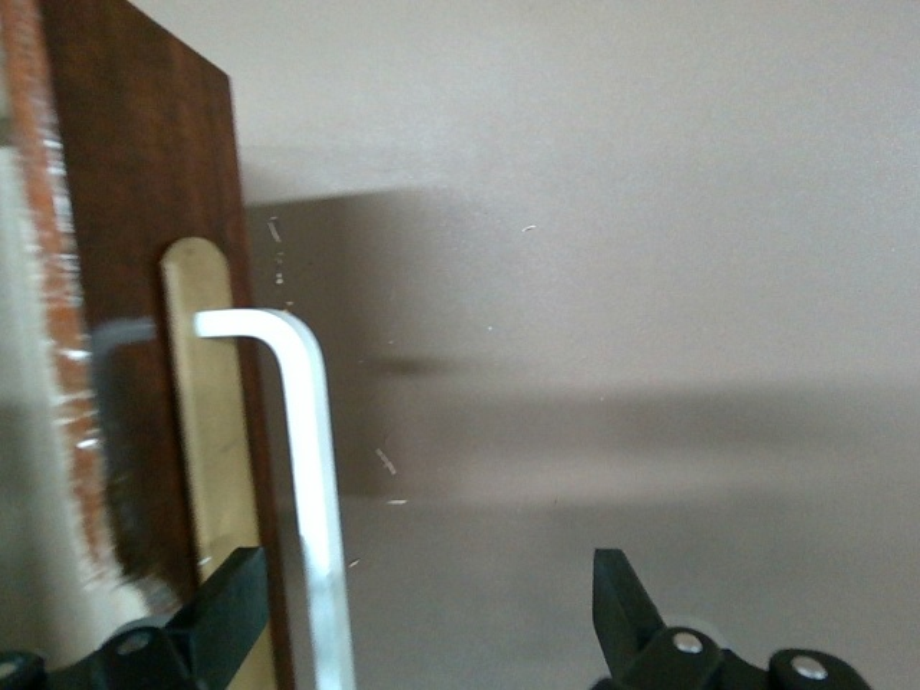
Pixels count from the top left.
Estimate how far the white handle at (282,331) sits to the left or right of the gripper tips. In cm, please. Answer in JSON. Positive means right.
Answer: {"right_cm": -3.9}
